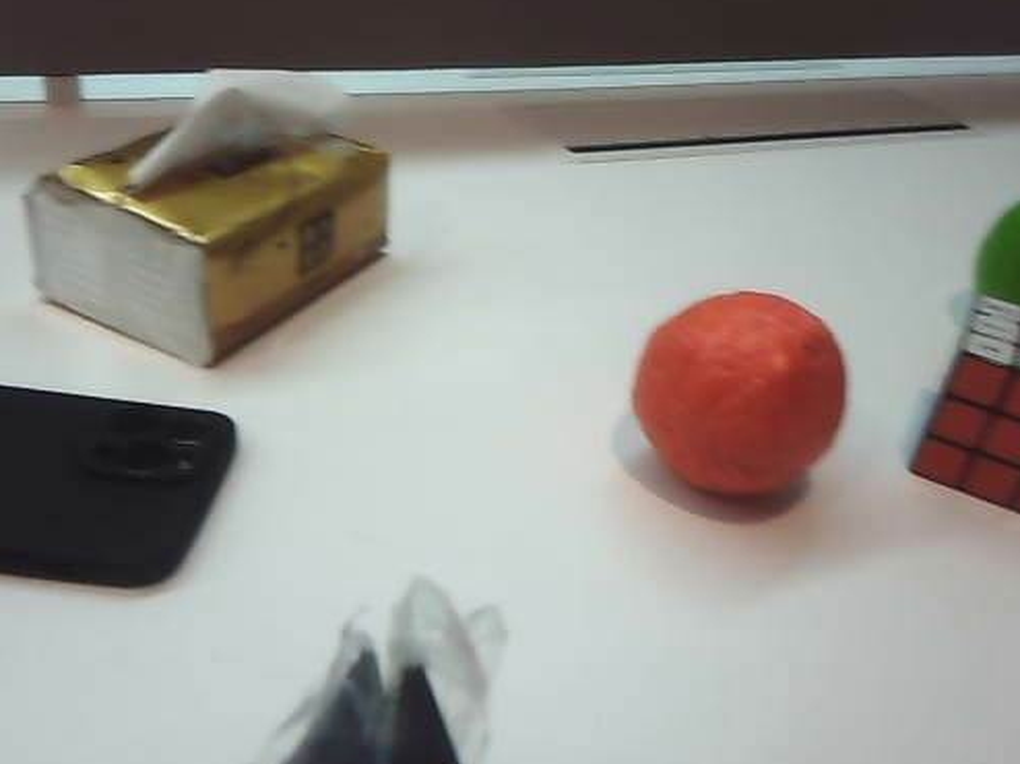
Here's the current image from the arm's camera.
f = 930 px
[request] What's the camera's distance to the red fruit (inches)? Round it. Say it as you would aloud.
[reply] Twelve inches.
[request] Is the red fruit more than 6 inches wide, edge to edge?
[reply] Nope.
